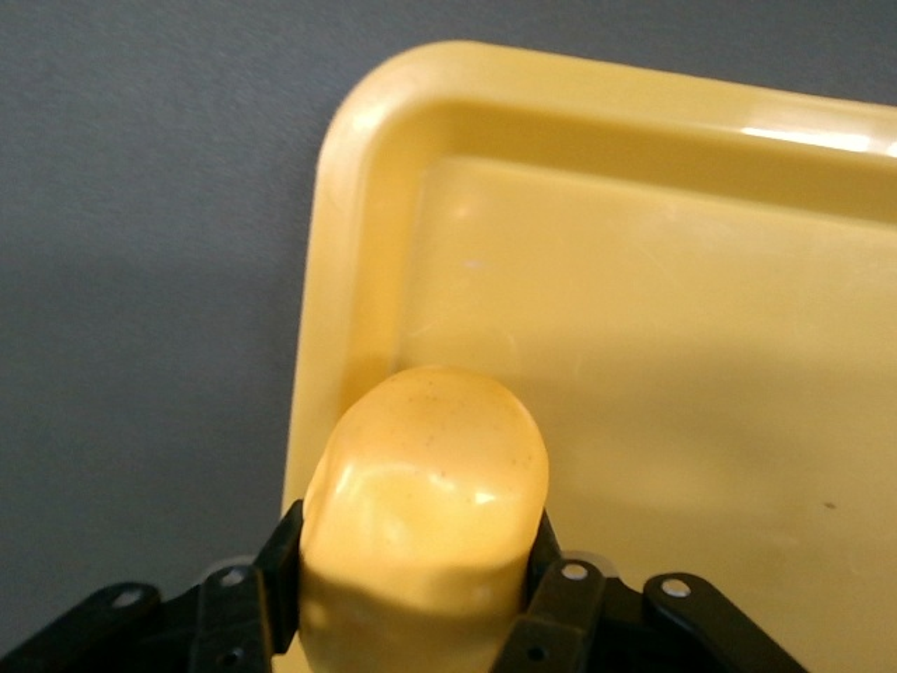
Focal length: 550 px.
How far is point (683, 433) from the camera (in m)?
0.18
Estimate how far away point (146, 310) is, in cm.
18.6
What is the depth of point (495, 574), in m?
0.12
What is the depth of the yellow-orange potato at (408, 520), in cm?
12.6
